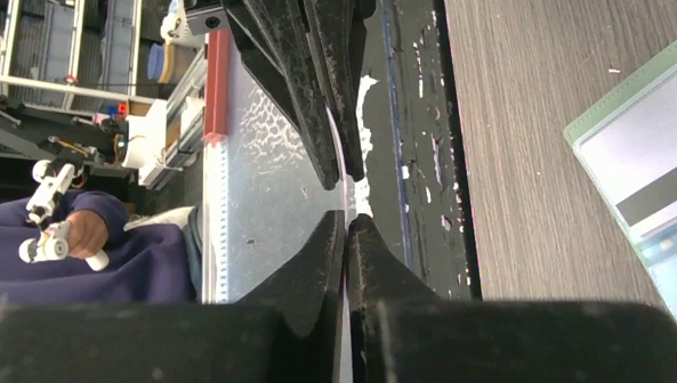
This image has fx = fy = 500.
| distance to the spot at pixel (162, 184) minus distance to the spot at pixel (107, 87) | -2536mm |
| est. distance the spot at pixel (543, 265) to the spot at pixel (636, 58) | 125mm |
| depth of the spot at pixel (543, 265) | 290mm |
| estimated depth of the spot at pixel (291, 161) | 574mm |
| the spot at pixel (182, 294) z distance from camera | 1017mm |
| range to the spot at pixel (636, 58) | 249mm |
